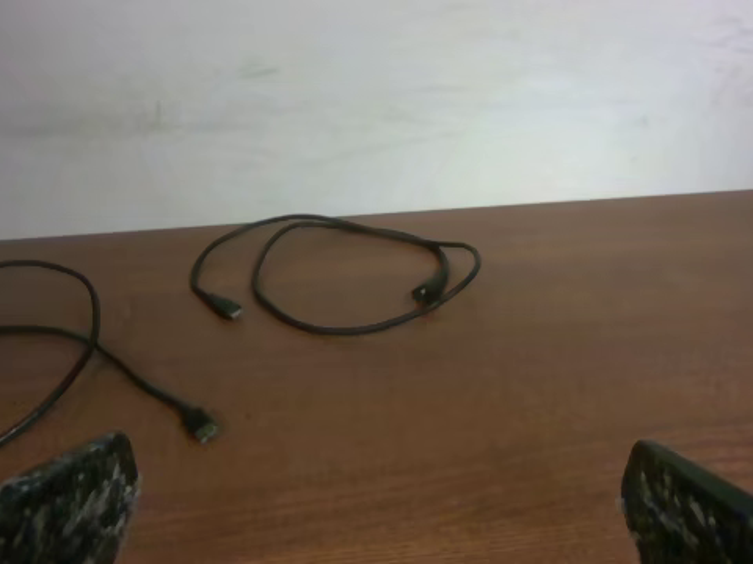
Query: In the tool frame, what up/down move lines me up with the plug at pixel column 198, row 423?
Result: Down by 6.1 inches
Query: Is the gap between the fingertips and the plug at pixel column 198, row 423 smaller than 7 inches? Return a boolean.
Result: False
